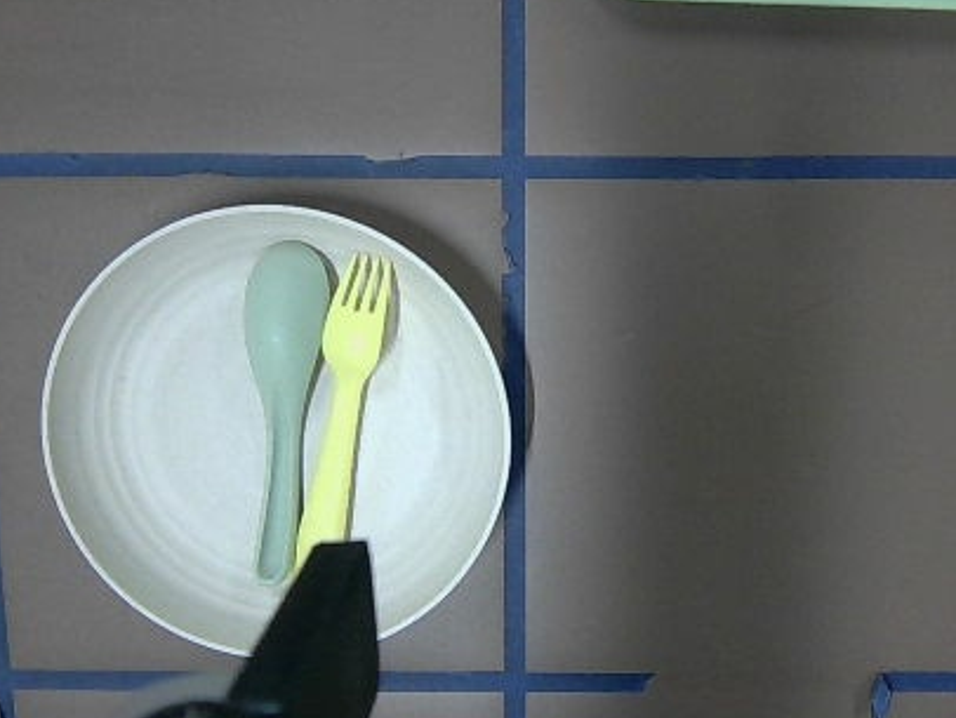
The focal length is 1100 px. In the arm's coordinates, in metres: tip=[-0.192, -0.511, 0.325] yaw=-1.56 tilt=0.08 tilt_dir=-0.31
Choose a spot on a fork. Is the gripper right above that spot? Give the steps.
Fork: pixel (342, 422)
Spot straight below the gripper: (647, 293)
Gap right in the image ≈ -0.132 m
Gap up in the image ≈ -0.052 m
Image right, in the arm's axes = (cos(yaw), sin(yaw)) = (cos(-1.56), sin(-1.56)) = (0.011, -1.000)
Image up, in the arm's axes = (-sin(yaw), cos(yaw)) = (1.000, 0.011)
Move = gap right × image right + gap up × image up = -0.132 × (0.011, -1.000) + (-0.052) × (1.000, 0.011) = (-0.053, 0.131) m
Goal = tip + move = (-0.192, -0.511) + (-0.053, 0.131) = (-0.245, -0.380) m
Length of the move = √((-0.053)² + 0.131²) = 0.141 m
Lined up (within 0.02 m)? 0.141 ≥ 0.02, so no
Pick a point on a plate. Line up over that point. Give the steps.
Plate: pixel (154, 422)
Spot straight below the gripper: (647, 293)
Gap right in the image ≈ -0.219 m
Gap up in the image ≈ -0.054 m
Image right, in the arm's axes = (cos(yaw), sin(yaw)) = (cos(-1.56), sin(-1.56)) = (0.011, -1.000)
Image up, in the arm's axes = (-sin(yaw), cos(yaw)) = (1.000, 0.011)
Move = gap right × image right + gap up × image up = -0.219 × (0.011, -1.000) + (-0.054) × (1.000, 0.011) = (-0.056, 0.218) m
Goal = tip + move = (-0.192, -0.511) + (-0.056, 0.218) = (-0.248, -0.293) m
Length of the move = √((-0.056)² + 0.218²) = 0.225 m
Lined up before moving (within 0.02 m)? 0.225 ≥ 0.02, so no
